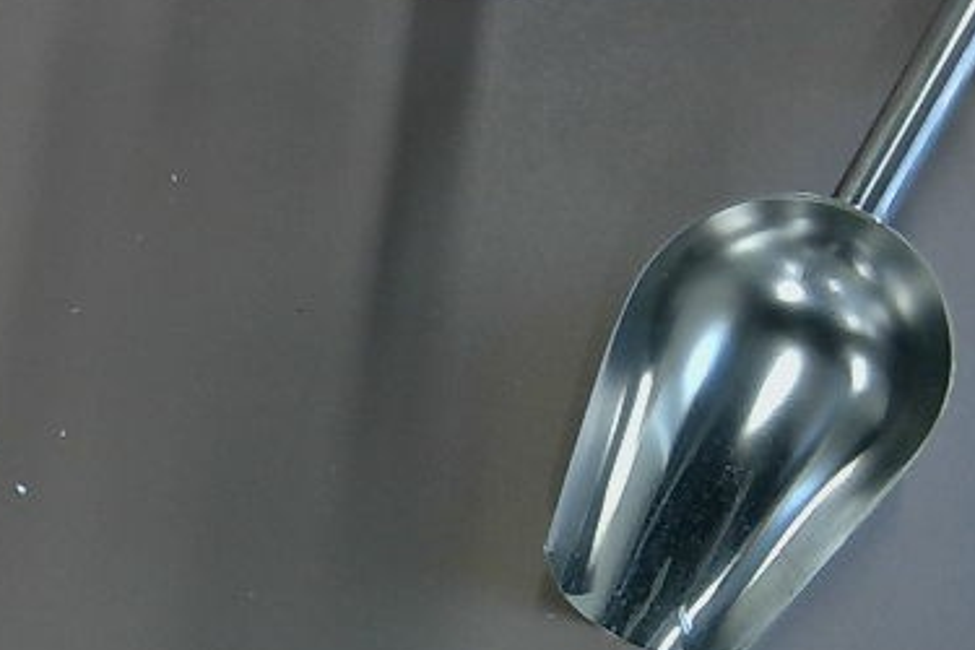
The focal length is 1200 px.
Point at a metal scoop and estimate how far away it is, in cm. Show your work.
Pixel: (773, 380)
Edge pixels: (731, 208), (945, 395)
Apparent size = sqrt((945 - 731)^2 + (395 - 208)^2) = 284 px
Physical size: about 8.3 cm
Depth = focal length * physical size / apparent size = 1200 * 8.3 / 284 = 35.1 cm
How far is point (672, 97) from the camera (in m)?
0.41
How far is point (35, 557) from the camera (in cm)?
40.7
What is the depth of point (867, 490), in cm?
36.0
